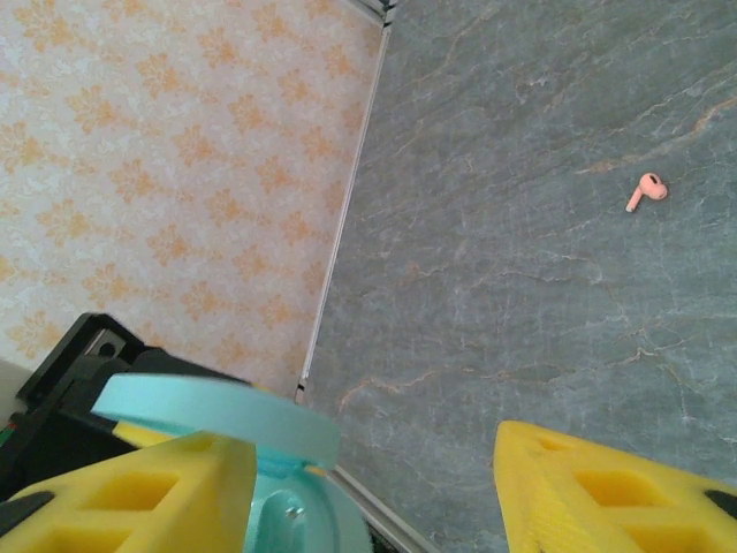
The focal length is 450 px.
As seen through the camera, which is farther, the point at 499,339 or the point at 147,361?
the point at 499,339

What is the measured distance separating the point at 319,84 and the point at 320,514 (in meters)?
0.737

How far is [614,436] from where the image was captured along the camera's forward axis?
1.138ft

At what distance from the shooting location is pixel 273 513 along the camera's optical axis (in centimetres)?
9.9

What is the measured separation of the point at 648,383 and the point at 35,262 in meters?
0.655

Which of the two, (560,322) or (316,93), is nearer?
(560,322)

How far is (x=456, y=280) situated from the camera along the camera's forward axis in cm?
50.0

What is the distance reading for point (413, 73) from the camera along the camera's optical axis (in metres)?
0.628

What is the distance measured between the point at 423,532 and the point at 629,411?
0.255 metres

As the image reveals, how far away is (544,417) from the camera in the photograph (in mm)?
394

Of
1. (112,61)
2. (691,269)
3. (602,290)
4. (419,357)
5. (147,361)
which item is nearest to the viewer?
(147,361)

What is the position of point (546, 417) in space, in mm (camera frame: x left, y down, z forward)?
(-151, 127, 392)

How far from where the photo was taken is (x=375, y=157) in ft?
2.161

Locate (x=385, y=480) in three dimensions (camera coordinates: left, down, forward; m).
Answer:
(-0.014, 0.245, 0.527)

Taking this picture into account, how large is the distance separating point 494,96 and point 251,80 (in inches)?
14.44

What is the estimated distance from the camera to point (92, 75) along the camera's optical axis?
547 millimetres

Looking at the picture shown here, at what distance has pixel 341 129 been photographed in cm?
77.0
